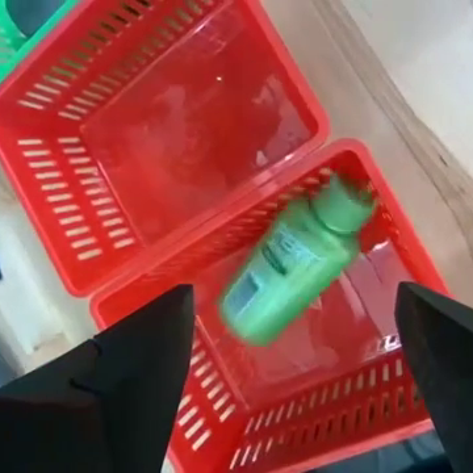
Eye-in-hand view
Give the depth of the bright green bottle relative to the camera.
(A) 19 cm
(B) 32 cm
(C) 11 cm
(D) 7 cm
(A) 19 cm
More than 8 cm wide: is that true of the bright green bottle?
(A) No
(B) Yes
(A) No
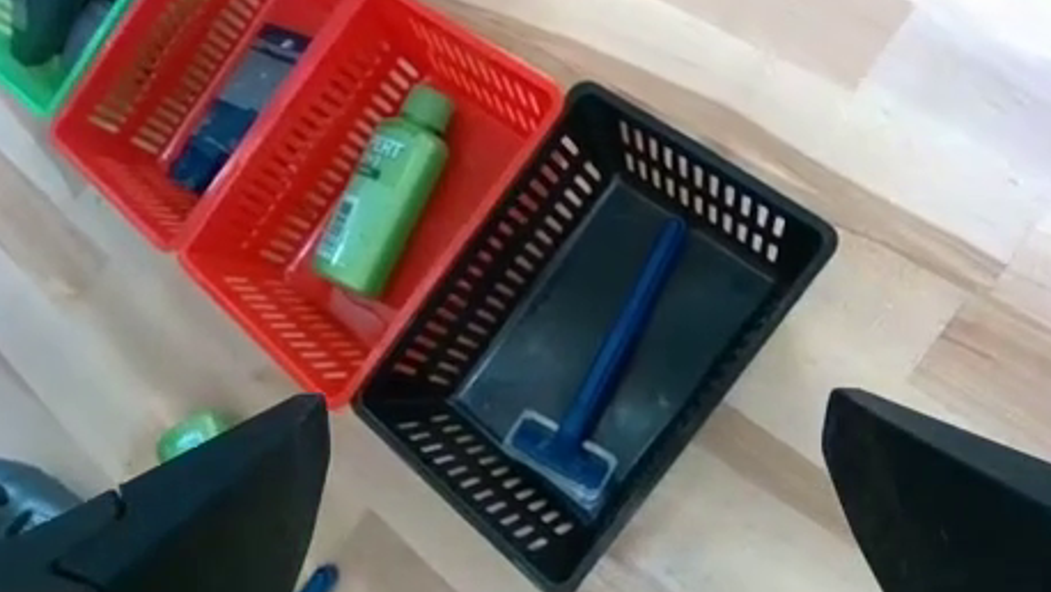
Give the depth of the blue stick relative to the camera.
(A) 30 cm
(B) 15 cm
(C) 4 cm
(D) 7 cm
(A) 30 cm
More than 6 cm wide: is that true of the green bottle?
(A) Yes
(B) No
(B) No
